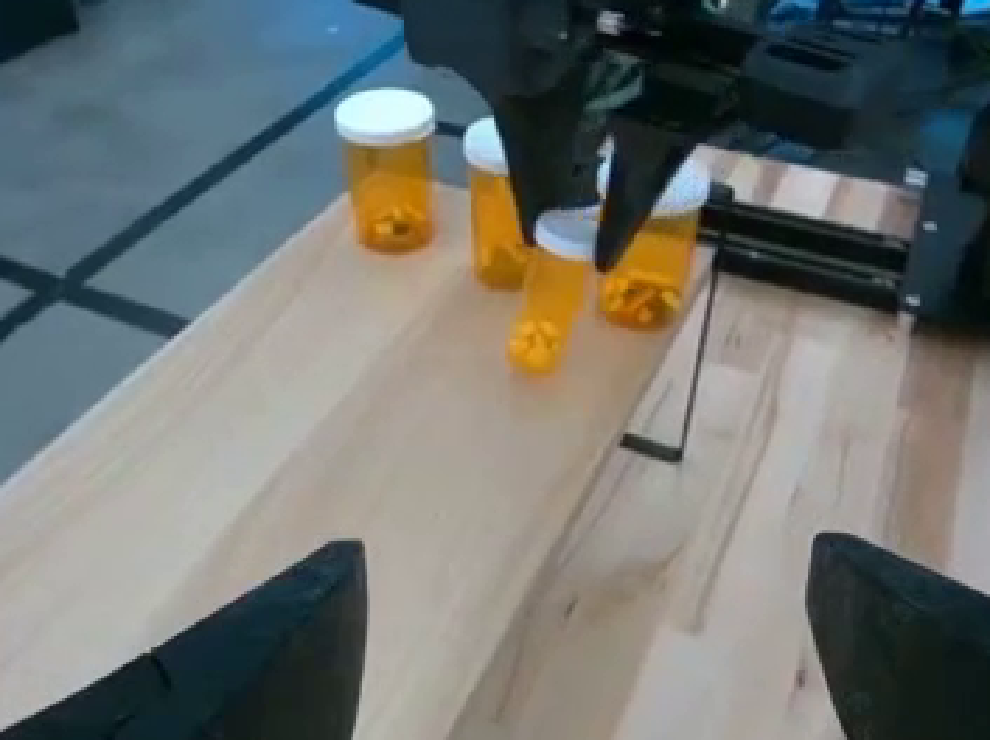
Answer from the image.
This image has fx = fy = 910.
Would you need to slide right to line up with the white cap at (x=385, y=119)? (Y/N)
N

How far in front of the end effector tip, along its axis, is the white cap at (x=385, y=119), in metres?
roughly 0.334 m

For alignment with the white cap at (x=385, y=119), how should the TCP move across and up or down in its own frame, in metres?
0.064 m left and 0.044 m up

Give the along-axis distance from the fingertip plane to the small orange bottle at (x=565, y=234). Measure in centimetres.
roughly 23.5 cm

